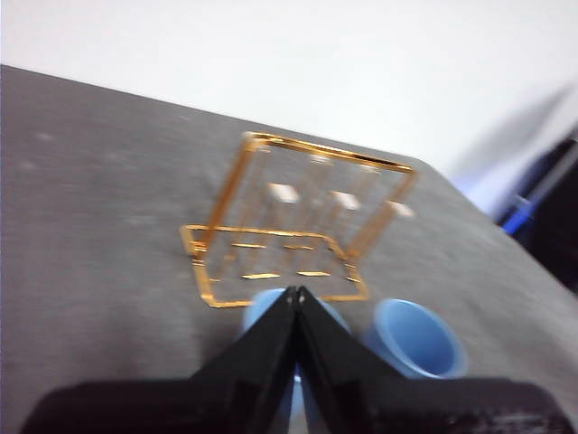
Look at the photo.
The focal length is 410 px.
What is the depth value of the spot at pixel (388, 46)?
Its depth is about 86.2 cm.
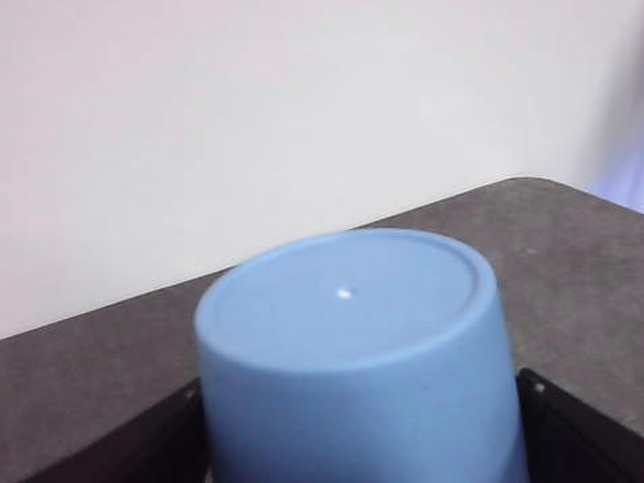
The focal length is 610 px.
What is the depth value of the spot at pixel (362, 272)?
Its depth is about 11.2 cm.
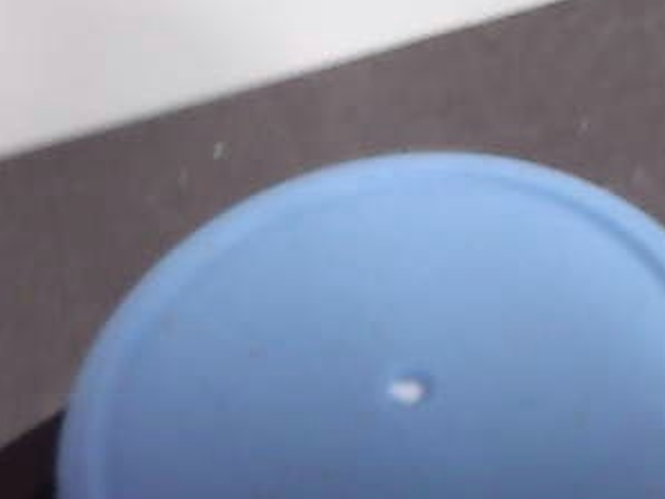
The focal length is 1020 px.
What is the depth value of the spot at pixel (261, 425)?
Its depth is about 8.8 cm.
